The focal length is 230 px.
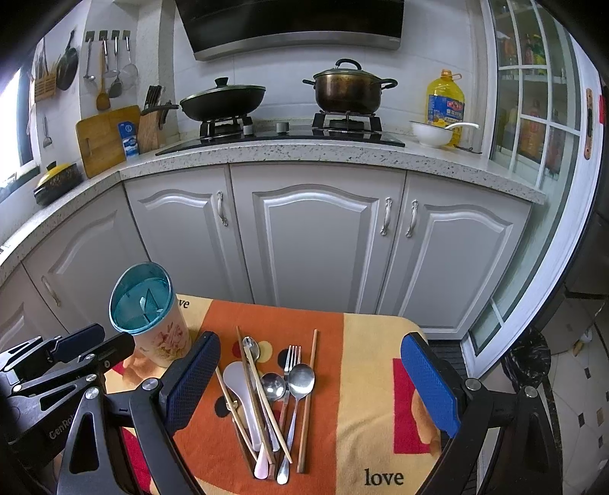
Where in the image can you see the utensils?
(274, 396)

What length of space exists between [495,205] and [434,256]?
9.83 inches

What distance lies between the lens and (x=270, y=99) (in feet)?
2.83

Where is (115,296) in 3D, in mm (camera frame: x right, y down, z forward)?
(-310, 42, 286)

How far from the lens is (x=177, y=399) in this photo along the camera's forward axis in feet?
0.22

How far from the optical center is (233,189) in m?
0.59

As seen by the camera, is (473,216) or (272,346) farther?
(473,216)

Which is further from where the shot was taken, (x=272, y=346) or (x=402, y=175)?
(x=402, y=175)

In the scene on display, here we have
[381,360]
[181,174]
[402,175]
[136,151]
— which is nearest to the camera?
[381,360]

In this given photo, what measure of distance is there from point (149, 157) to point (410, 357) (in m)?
0.88

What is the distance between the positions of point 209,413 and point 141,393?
0.28 metres

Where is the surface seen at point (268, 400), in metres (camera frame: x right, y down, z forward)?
(-0.055, 0.186, 0.297)

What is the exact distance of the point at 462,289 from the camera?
683mm

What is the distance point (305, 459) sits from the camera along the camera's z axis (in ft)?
0.76

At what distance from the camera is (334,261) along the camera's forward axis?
69.1 cm

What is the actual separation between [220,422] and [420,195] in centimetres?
62.5

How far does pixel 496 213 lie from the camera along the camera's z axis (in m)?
0.49

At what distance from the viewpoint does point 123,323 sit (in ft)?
0.90
